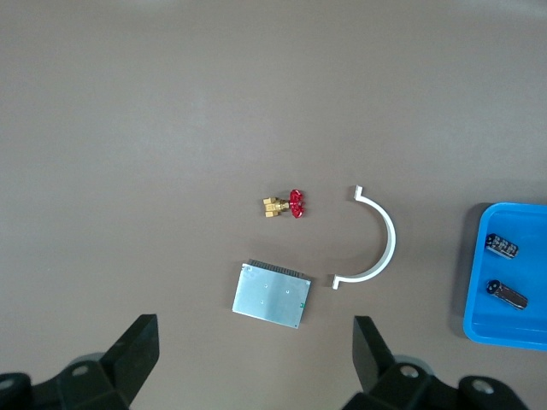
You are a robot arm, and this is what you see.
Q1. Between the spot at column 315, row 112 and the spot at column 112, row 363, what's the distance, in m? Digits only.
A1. 0.558

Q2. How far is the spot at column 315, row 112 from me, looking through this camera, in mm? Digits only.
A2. 606

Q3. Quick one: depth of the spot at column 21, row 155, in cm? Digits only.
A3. 66.0

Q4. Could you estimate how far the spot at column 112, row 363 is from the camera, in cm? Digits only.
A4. 11.4

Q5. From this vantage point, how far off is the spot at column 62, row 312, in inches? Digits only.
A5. 27.4

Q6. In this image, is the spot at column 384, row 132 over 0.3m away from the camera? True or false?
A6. true

